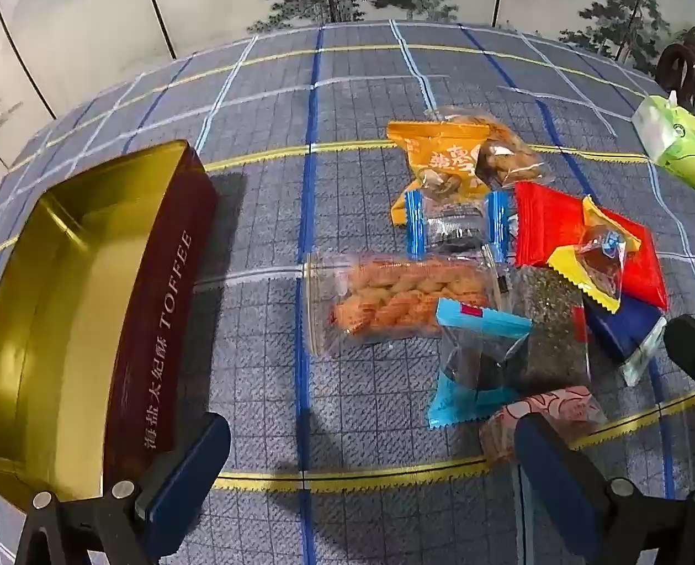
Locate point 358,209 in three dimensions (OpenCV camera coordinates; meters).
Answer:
(0.006, -0.045, 0.208)

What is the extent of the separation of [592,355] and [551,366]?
51 mm

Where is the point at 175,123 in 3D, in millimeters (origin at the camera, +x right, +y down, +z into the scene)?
(-182, -170, 297)

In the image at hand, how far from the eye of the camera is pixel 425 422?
14.4 centimetres

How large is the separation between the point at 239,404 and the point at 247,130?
225mm

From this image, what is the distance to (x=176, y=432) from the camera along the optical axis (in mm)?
150

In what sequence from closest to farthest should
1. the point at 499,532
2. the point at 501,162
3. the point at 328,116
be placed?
the point at 499,532 < the point at 501,162 < the point at 328,116

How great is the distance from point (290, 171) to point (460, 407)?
7.40 inches

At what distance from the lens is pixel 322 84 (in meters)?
0.297

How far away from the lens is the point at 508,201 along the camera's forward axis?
0.178 m

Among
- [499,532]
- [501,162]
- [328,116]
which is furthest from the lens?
[328,116]

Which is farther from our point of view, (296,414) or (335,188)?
(335,188)

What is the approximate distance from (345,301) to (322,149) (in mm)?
138

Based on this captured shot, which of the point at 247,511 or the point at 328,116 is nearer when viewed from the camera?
the point at 247,511

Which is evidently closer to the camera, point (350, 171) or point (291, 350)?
point (291, 350)

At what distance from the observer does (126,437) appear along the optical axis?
0.113 meters

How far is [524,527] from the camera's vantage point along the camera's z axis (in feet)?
0.364

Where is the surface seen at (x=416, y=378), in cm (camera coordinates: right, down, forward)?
(3.3, 4.5, 15.4)

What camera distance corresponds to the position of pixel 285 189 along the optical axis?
22.3 cm

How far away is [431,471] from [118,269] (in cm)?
23.8

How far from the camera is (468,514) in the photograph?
11.8 centimetres

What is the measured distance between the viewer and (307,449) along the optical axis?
14.0 cm

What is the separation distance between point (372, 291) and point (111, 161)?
0.708 ft
